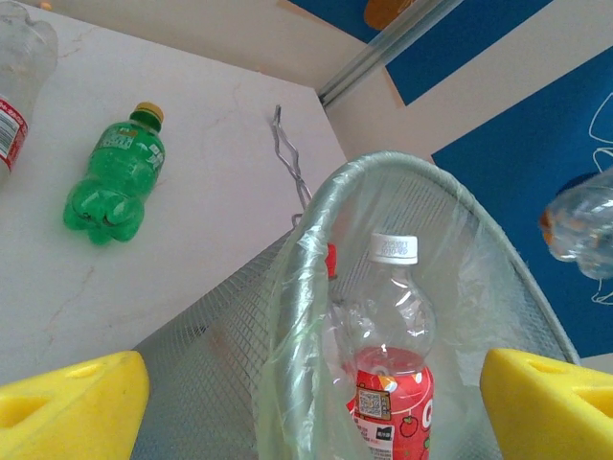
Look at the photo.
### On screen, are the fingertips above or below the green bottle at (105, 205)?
In the image, the fingertips are below the green bottle at (105, 205).

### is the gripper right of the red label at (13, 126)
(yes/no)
yes

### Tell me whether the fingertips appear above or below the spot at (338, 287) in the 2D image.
The fingertips appear below the spot at (338, 287) in the 2D image.

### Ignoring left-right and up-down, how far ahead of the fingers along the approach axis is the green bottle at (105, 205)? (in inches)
8.5 inches or so.

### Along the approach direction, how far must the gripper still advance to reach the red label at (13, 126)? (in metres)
The red label at (13, 126) is 0.220 metres ahead.

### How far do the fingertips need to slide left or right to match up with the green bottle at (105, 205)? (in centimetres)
For the green bottle at (105, 205): 16.9 centimetres to the left.

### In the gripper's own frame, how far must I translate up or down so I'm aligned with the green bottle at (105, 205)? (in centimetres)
The up/down move of the end effector in its own frame that lines it up with the green bottle at (105, 205) is 4.4 centimetres down.

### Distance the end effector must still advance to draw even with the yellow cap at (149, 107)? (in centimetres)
That'd be 34.5 centimetres.

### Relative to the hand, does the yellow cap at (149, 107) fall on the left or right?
For the yellow cap at (149, 107), it's left.

